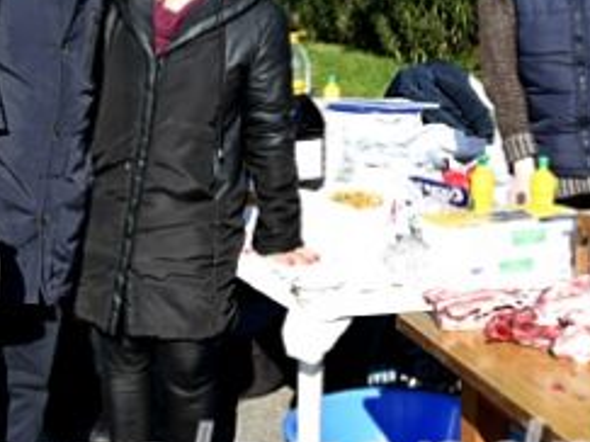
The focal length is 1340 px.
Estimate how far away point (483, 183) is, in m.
3.627
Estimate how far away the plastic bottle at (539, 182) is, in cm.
351.2
